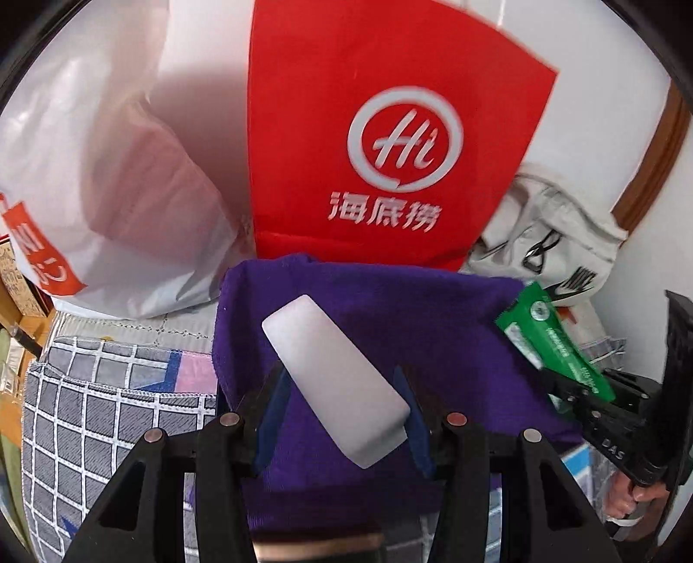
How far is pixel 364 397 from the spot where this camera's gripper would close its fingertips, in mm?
36

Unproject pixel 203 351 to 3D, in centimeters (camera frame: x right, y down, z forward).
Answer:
(-12.0, 4.3, 20.6)

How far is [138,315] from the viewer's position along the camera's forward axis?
18.0 centimetres

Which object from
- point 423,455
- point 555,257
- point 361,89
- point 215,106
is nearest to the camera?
point 423,455

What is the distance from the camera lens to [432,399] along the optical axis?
0.083 m

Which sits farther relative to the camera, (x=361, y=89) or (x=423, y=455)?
(x=361, y=89)

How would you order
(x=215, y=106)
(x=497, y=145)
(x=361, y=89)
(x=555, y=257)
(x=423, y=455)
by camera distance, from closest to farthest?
(x=423, y=455)
(x=361, y=89)
(x=497, y=145)
(x=215, y=106)
(x=555, y=257)

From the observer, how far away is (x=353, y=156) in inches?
6.70

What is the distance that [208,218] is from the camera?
19.2 centimetres

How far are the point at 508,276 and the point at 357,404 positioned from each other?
0.927 feet

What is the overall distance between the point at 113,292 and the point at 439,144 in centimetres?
26.7

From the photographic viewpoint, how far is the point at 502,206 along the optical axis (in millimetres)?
257

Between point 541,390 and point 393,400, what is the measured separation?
0.821 feet

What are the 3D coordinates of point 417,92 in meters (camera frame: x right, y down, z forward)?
(0.049, -0.136, 0.129)

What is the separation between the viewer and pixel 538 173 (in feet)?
0.666

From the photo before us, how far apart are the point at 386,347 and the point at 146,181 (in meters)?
0.232

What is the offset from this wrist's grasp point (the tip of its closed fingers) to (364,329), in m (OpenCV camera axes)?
(0.020, -0.009, 0.113)

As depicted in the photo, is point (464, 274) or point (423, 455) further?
point (464, 274)

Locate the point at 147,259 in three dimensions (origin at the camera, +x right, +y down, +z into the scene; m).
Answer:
(-0.136, -0.029, 0.148)

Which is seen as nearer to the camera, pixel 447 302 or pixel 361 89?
pixel 361 89

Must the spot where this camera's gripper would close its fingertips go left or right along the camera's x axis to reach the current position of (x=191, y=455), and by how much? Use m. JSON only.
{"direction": "left", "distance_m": 0.045}

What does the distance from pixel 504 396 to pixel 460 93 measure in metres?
0.273

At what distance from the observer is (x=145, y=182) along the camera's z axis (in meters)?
0.119

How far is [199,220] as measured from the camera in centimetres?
18.3

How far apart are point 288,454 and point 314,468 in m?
0.022

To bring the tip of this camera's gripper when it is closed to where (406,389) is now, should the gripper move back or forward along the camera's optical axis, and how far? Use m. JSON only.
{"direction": "back", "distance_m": 0.036}

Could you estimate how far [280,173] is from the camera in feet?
0.590
